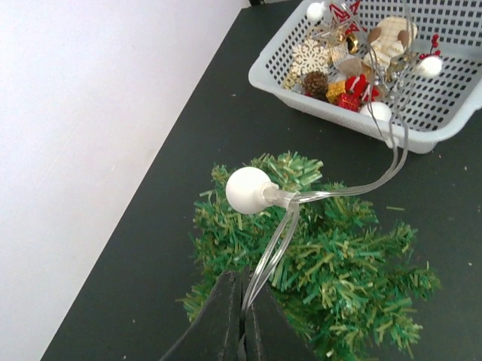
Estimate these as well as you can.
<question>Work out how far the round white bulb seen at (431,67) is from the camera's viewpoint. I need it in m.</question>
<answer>0.469 meters from the camera.</answer>
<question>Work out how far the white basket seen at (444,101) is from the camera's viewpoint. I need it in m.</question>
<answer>0.450 meters from the camera.</answer>
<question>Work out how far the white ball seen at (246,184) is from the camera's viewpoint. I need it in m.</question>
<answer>0.099 meters from the camera.</answer>
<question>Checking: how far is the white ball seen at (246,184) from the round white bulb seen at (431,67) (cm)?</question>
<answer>I'd say 51.2 centimeters.</answer>
